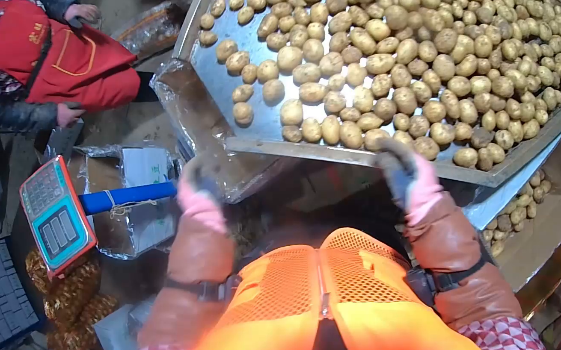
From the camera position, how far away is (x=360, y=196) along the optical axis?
1248 millimetres

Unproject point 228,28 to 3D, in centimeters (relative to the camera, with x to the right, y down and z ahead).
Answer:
(-12.9, -35.1, 55.3)

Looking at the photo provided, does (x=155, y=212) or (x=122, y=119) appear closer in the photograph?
(x=155, y=212)

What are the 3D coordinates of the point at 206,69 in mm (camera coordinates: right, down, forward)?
(-178, -252, 576)

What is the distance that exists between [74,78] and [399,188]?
1095 mm

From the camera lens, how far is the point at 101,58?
793 millimetres

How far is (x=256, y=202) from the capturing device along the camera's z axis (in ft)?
4.248

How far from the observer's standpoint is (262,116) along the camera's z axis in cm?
55.1

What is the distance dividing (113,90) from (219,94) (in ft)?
2.250

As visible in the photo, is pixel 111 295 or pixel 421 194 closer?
pixel 421 194

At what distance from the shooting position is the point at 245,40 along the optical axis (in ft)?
1.800

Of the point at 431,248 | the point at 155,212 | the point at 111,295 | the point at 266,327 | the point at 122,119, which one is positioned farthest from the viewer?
the point at 111,295

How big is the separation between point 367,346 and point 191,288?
304mm

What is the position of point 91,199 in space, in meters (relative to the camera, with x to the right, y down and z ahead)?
(-0.499, 0.054, 0.561)

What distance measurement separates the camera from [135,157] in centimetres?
87.6

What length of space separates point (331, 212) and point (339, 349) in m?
1.117

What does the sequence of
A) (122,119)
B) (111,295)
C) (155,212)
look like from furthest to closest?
(111,295), (122,119), (155,212)

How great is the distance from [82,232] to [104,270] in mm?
1565

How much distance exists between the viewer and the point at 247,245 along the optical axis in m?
1.340

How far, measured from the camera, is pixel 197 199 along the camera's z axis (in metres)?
0.412

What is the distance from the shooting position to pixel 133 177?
2.822ft

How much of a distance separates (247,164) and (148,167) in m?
0.418
